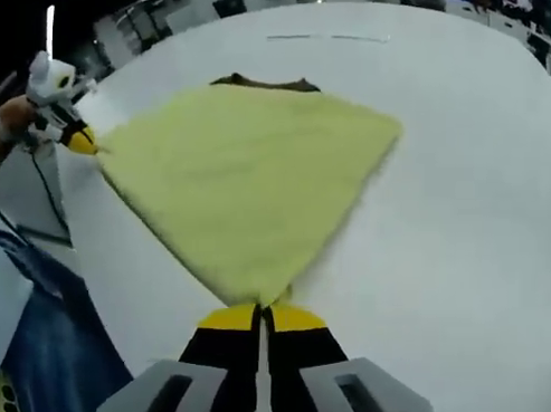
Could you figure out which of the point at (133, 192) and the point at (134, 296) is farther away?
The point at (133, 192)
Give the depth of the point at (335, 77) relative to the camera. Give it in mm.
267 mm
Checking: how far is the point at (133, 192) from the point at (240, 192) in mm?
138 mm
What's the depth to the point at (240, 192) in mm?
178 mm
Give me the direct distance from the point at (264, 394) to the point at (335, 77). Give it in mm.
328 mm
